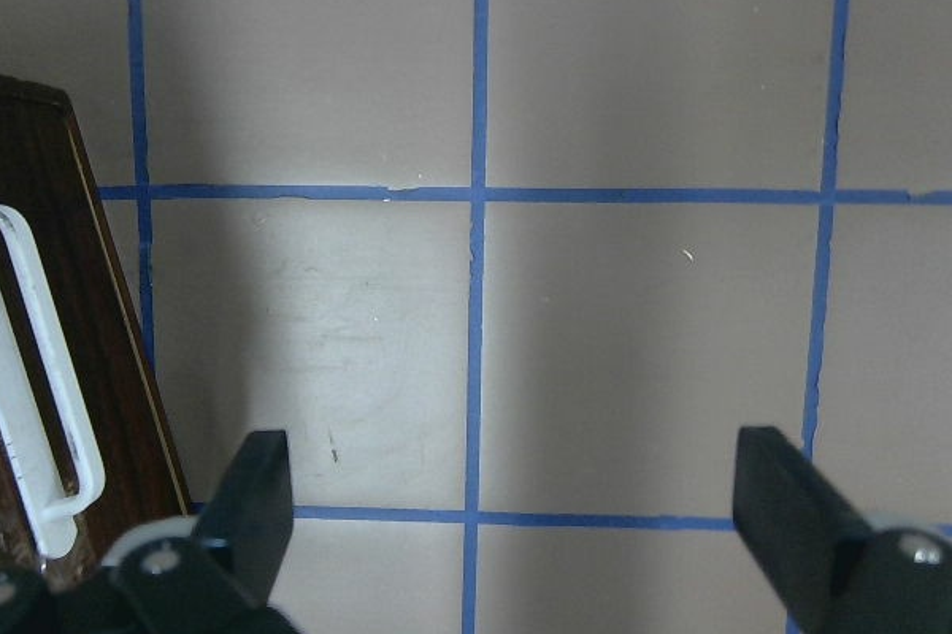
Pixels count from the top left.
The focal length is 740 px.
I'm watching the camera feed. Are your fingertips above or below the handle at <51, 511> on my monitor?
Above.
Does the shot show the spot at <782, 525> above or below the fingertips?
Below.
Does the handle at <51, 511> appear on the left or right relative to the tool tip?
Left.
